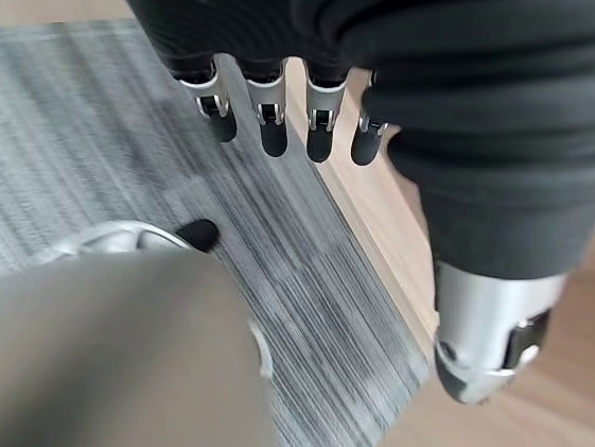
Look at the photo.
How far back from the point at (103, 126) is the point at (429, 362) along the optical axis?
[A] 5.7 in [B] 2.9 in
A

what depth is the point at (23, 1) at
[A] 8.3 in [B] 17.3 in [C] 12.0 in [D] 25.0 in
B

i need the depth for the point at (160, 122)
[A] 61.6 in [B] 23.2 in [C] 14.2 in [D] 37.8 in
B

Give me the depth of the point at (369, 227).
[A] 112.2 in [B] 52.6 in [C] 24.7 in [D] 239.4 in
C

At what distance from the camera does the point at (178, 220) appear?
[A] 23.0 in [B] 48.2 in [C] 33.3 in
A

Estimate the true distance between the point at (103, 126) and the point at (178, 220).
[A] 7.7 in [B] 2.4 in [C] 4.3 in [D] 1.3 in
A

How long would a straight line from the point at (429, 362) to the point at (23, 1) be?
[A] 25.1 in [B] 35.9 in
B

